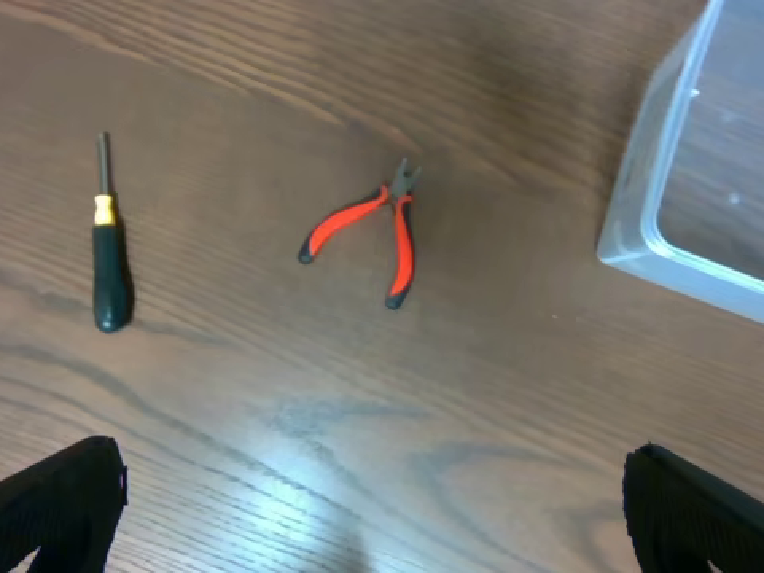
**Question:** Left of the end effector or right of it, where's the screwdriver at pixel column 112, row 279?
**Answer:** left

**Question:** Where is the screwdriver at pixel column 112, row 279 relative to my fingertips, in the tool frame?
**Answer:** left: 18.5 centimetres / down: 8.2 centimetres / forward: 25.6 centimetres

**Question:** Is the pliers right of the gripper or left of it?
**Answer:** right

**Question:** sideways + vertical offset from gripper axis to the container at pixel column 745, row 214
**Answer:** right: 27.5 centimetres / down: 4.6 centimetres

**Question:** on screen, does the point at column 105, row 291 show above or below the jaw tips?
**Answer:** above

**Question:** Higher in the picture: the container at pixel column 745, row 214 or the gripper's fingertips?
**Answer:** the container at pixel column 745, row 214

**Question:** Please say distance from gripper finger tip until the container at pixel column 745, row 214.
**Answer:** 40.6 centimetres

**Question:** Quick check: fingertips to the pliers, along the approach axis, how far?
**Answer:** 29.9 centimetres

